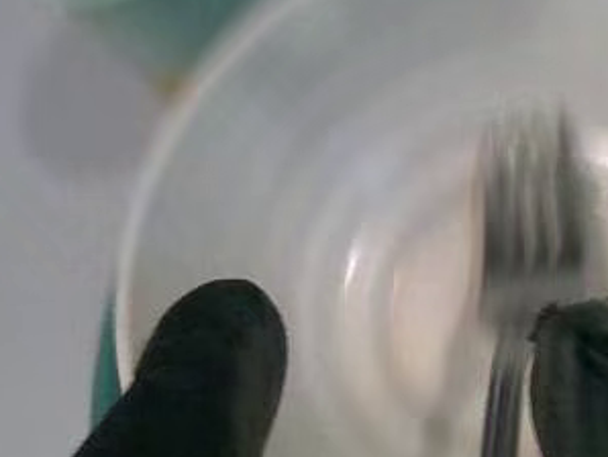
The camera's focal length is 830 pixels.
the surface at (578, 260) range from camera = 20.5 centimeters
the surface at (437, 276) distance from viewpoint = 21.2 centimeters
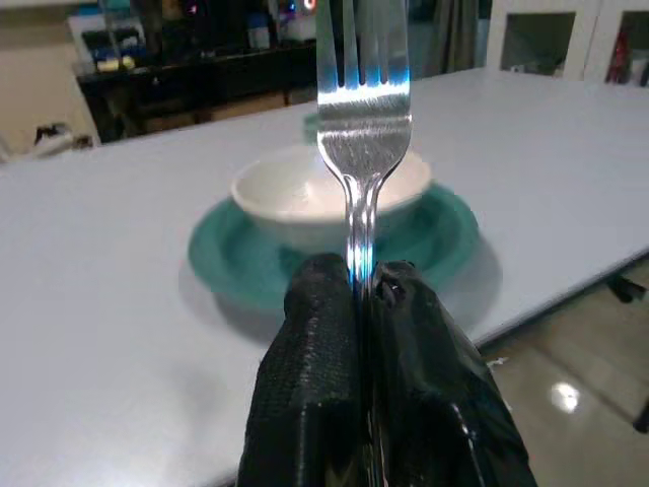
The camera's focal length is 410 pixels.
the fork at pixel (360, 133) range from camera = 11.8 centimeters
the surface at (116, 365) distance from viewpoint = 26.1 centimeters
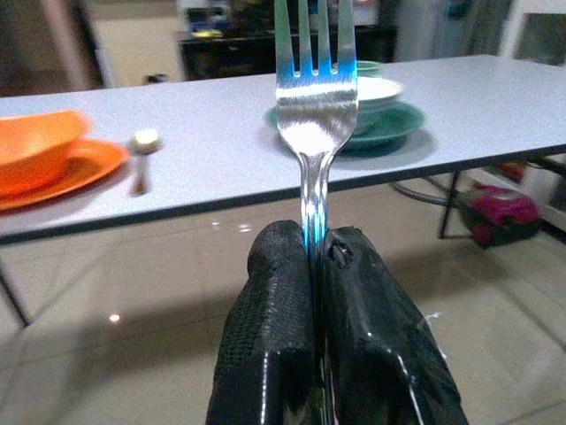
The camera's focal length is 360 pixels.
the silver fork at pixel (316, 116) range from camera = 11.7 centimeters
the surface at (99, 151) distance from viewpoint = 46.4 centimeters
